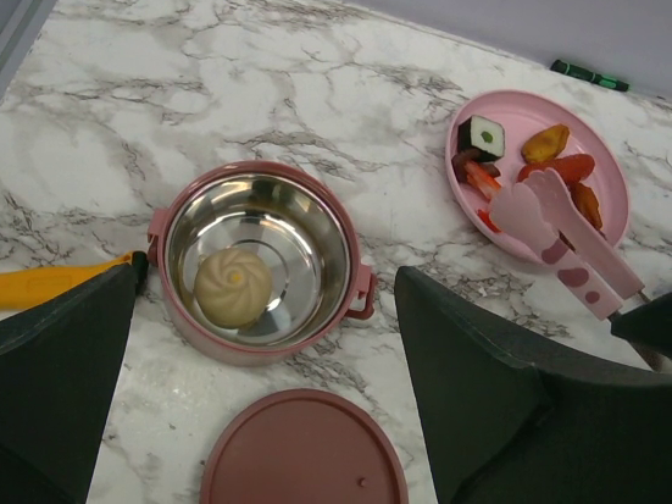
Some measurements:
Could you tell me the width of the food @ [545, 144]?
Around 3.2cm
dist the pink plate @ [523, 114] to the food @ [545, 144]?
Around 4.7cm
